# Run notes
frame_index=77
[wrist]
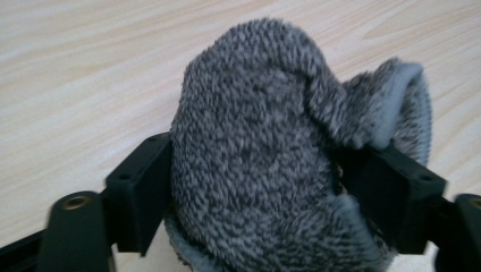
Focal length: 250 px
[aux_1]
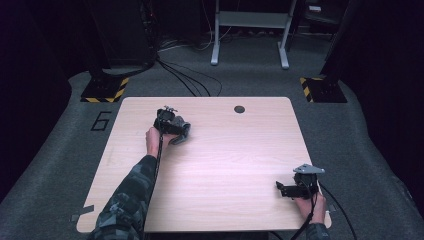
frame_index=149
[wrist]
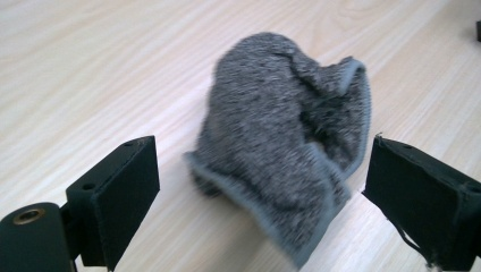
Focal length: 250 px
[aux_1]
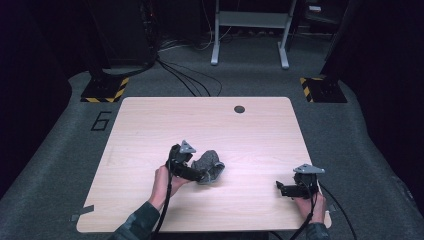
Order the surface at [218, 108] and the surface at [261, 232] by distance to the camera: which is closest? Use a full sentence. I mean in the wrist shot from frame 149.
Of the surface at [218, 108] and the surface at [261, 232], the shallower in depth is the surface at [218, 108].
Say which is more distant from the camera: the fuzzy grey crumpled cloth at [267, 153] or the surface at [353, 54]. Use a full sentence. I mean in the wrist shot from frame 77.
As for the fuzzy grey crumpled cloth at [267, 153] and the surface at [353, 54], the farther away is the surface at [353, 54].
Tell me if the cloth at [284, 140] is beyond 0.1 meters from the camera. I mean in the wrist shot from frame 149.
yes
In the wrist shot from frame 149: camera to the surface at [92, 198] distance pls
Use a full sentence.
The distance between the camera and the surface at [92, 198] comes out to 0.061 meters.
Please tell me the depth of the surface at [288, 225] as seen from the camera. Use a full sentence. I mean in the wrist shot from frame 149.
The photo places the surface at [288, 225] at a depth of 0.118 meters.
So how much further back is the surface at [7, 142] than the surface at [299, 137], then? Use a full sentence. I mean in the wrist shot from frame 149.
How much farther the surface at [7, 142] is than the surface at [299, 137] from the camera: 0.054 meters.
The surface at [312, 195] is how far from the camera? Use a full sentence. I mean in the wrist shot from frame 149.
The surface at [312, 195] is at a depth of 0.118 meters.
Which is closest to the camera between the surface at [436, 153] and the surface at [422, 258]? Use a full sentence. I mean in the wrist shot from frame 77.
Of the surface at [436, 153] and the surface at [422, 258], nearest the camera position is the surface at [422, 258].
